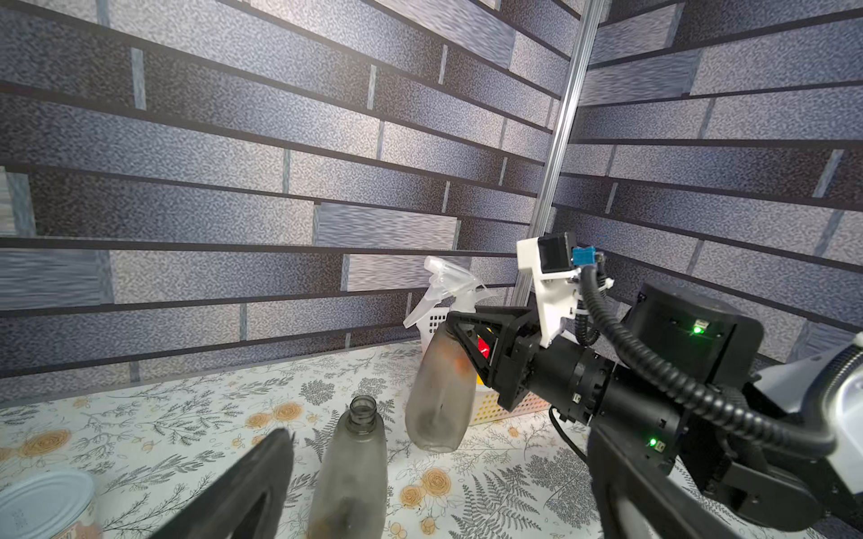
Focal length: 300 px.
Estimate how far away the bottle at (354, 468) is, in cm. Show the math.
True size ~ 6.5 cm
Opposite edges: (321, 465), (386, 471)
Size in the image = sqrt((386 - 321)**2 + (471 - 465)**2) = 65 px
Depth = focal length * true size / size in the image = 300 * 6.5 / 65 = 30.0 cm
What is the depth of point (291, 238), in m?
0.572
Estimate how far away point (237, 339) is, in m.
0.568
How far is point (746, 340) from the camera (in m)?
0.192
